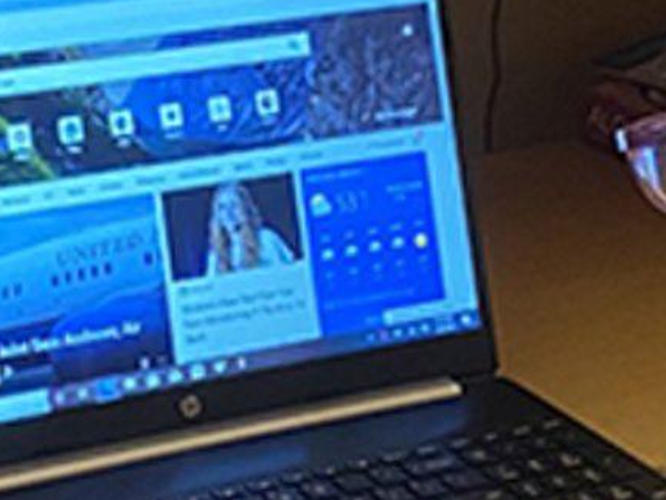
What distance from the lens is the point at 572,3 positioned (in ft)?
6.06

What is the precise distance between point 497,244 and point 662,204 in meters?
0.62

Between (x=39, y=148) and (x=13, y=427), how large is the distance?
139 mm

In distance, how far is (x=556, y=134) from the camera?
1.87 m

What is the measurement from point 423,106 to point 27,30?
0.77ft

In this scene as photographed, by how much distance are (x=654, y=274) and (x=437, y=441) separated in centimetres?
34

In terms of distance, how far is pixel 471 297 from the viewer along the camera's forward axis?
1412mm

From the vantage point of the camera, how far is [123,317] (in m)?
1.30

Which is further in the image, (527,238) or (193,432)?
(527,238)

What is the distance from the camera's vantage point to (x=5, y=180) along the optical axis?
1277 millimetres

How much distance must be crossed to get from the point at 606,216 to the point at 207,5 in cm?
45

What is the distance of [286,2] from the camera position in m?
1.36

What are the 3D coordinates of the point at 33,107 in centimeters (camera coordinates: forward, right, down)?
(129, -15, -7)

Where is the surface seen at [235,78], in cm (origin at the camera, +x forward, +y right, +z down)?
(134, -5, -9)

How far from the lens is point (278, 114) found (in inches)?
53.2

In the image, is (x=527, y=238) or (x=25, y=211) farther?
(x=527, y=238)

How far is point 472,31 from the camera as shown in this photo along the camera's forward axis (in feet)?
5.93

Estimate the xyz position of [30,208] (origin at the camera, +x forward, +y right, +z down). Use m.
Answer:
(1.28, -0.15, -0.02)

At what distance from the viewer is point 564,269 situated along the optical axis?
1614 millimetres

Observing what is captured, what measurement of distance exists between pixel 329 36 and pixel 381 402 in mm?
197

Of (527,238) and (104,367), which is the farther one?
(527,238)
